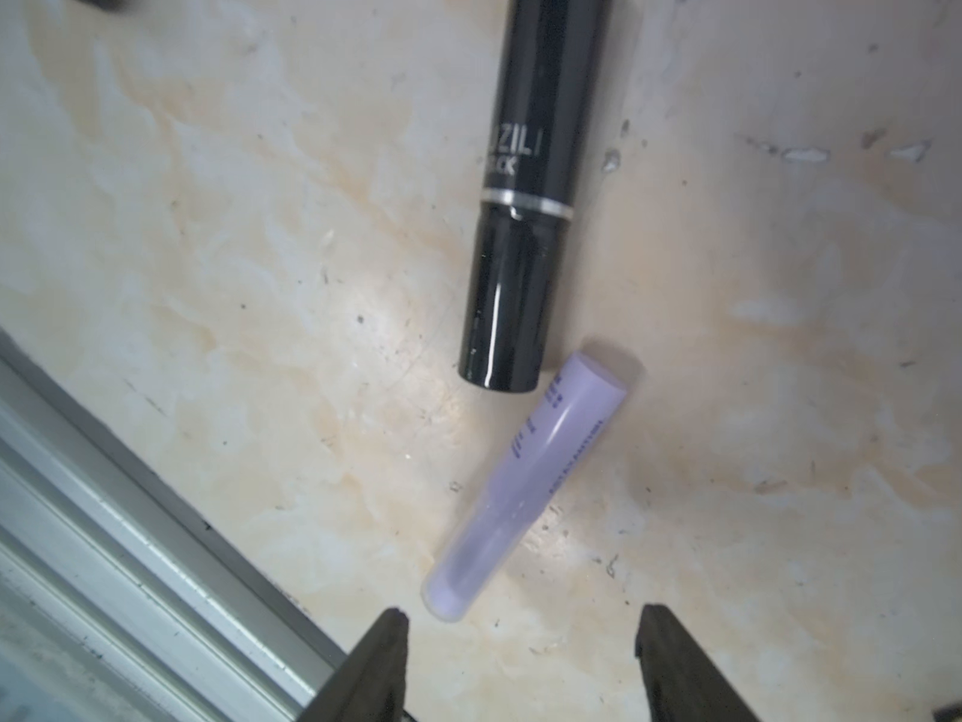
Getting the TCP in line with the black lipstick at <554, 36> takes 5mm right and 109mm up.
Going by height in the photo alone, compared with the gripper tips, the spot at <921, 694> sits lower.
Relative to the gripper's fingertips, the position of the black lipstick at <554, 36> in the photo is higher.
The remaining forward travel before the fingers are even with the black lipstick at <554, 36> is 33mm.
